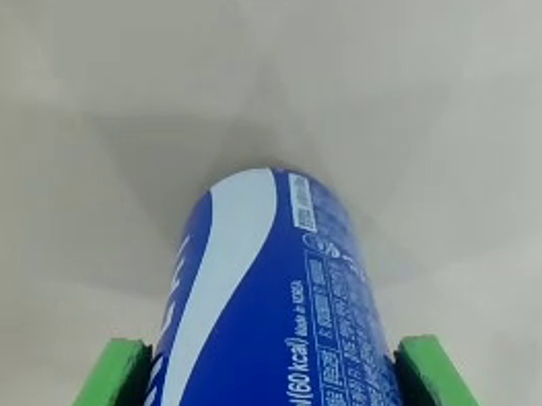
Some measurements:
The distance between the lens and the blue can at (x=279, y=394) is 0.110 metres.
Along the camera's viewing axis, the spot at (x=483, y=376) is 0.250 metres out.
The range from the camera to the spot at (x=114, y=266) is 0.223 metres.
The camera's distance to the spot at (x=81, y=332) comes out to 0.231 metres.
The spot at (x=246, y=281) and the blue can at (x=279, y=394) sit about 0.035 metres from each other.
